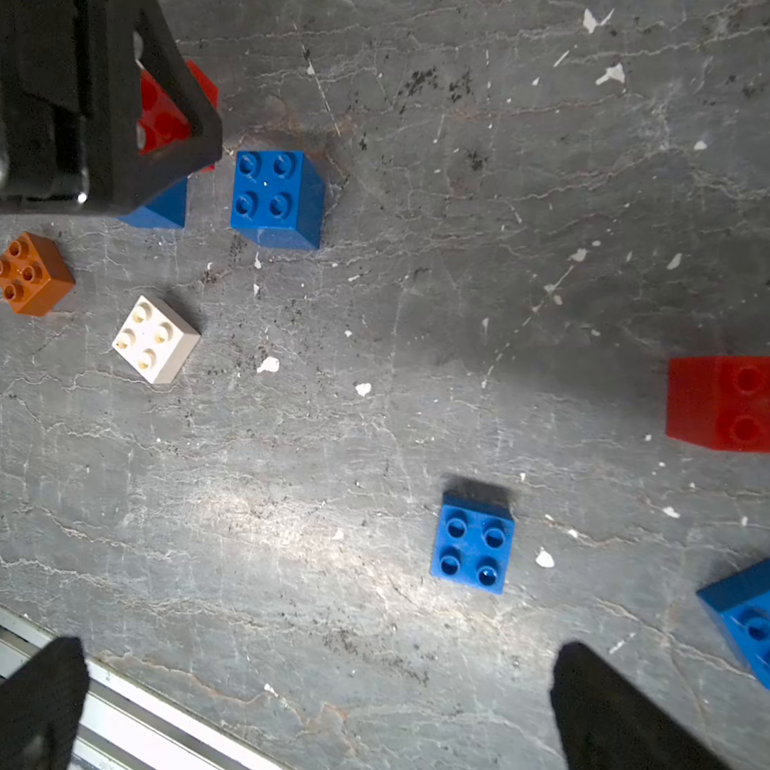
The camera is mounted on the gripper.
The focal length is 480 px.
**The white square brick near (158, 340) won't move. To reach it, does the square blue brick near (475, 532) go up or down in the image?**
Up

**What horizontal direction, left or right, takes the square blue brick near (475, 532) to the white square brick near (158, 340) in this picture?**
Left

**Would a 9 cm advance along the gripper axis leave the fingertips short of the level of the white square brick near (158, 340)?**
Yes

**Suppose the gripper extends 20 cm forward. Do the fingertips end up beyond the point level with the square blue brick near (475, 532)?**
Yes

